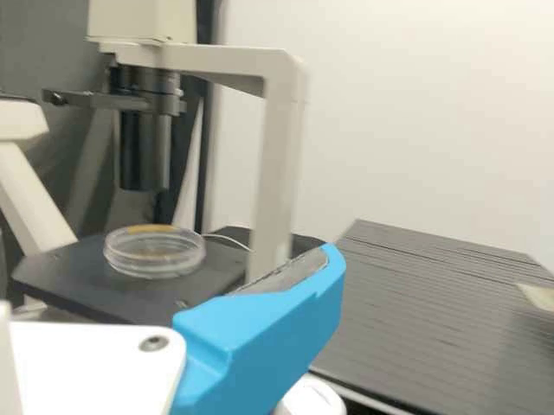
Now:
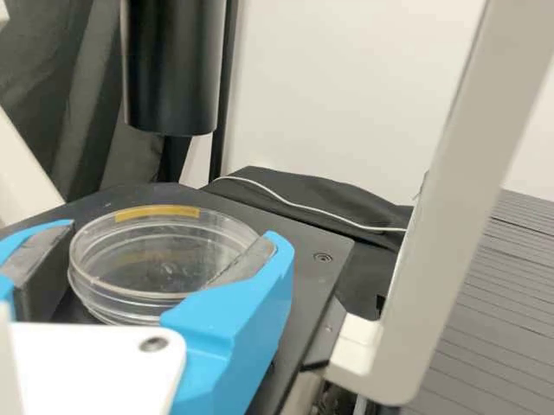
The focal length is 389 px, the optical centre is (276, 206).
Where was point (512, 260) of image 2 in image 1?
[391, 273]
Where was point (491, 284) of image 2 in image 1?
[363, 284]
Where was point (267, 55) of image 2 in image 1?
[236, 138]
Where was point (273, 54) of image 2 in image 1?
[241, 137]
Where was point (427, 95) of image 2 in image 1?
[359, 163]
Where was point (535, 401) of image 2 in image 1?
[352, 335]
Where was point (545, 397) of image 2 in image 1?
[361, 334]
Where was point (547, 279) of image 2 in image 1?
[411, 283]
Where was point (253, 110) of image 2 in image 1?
[227, 180]
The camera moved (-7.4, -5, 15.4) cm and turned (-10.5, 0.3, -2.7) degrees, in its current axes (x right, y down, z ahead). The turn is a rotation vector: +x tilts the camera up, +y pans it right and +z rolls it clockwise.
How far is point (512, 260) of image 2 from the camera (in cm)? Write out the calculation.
Match in image 1: (391, 273)
Lens distortion: small
Without the rotation = (391, 273) rotated by (10.5, -0.3, 2.7) degrees = (385, 206)
Shift in x = 385 - 512 = -127 px
Pixels from centre = 385 - 276 = 109 px
Depth = (focal length × move right - pixels from centre × move ahead) / shift = (389 × (-7.4) - 109 × 15.4) / (-127) = (-2878.6 - 1678.6) / (-127) = -4557.2 / (-127) = 35.9 cm
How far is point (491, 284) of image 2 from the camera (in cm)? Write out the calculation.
Match in image 1: (363, 284)
Lens distortion: small
Without the rotation = (363, 284) rotated by (10.5, -0.3, 2.7) degrees = (357, 216)
Shift in x = 357 - 491 = -134 px
Pixels from centre = 357 - 276 = 81 px
Depth = (focal length × move right - pixels from centre × move ahead) / shift = (389 × (-7.4) - 81 × 15.4) / (-134) = (-2878.6 - 1247.4) / (-134) = -4126 / (-134) = 30.8 cm
